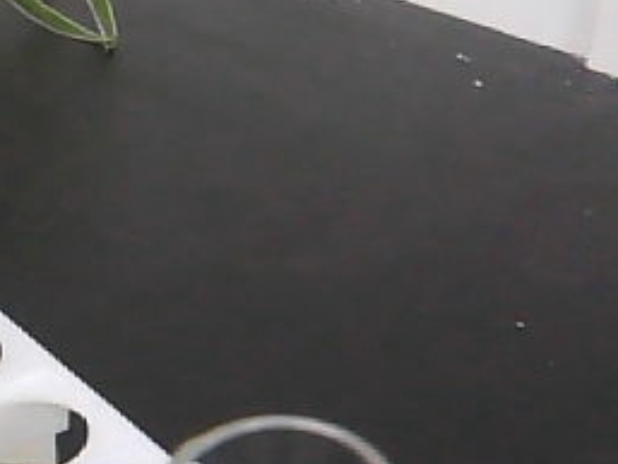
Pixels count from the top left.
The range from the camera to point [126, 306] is 43.8 centimetres.
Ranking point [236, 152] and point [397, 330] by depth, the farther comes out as point [236, 152].
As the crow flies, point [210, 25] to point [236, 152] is 17.7 centimetres.
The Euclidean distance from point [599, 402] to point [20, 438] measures 24.1 centimetres.
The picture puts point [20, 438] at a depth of 22.8 centimetres.
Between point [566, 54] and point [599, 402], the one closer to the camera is point [599, 402].
